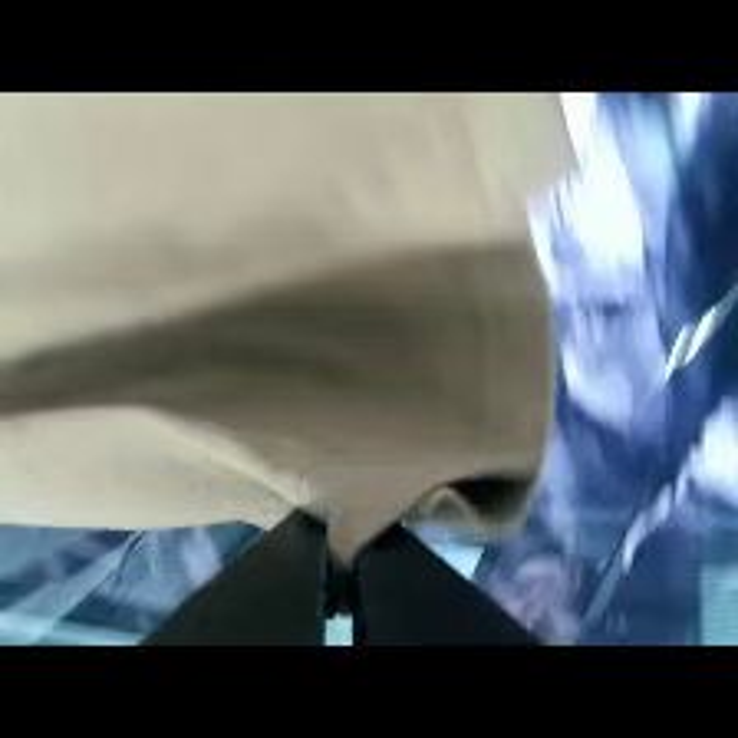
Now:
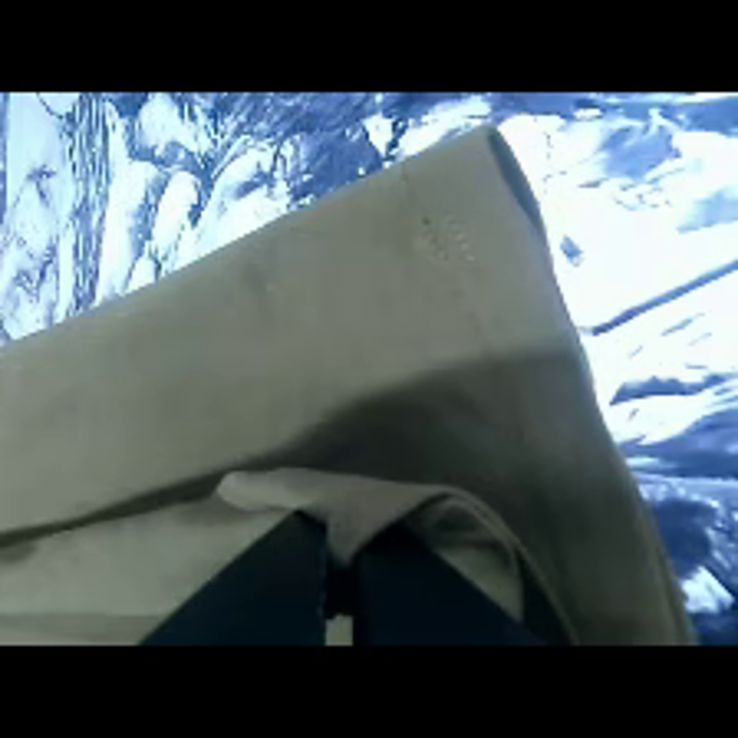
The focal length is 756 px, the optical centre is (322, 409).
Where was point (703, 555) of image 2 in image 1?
out of view
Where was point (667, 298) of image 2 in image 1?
out of view
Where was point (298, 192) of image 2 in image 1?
out of view
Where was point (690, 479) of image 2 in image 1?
out of view
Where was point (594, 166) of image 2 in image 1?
out of view
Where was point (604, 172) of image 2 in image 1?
out of view
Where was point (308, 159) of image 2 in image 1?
out of view
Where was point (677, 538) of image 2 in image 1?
out of view
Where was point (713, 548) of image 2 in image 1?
out of view
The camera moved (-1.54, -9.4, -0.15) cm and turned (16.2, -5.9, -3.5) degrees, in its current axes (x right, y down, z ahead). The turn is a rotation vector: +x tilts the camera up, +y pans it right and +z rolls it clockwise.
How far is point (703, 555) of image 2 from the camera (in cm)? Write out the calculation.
Match in image 1: out of view, so can't triangulate
Depth: about 18.7 cm
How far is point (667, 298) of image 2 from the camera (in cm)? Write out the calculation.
Match in image 1: out of view, so can't triangulate
Depth: about 17.6 cm
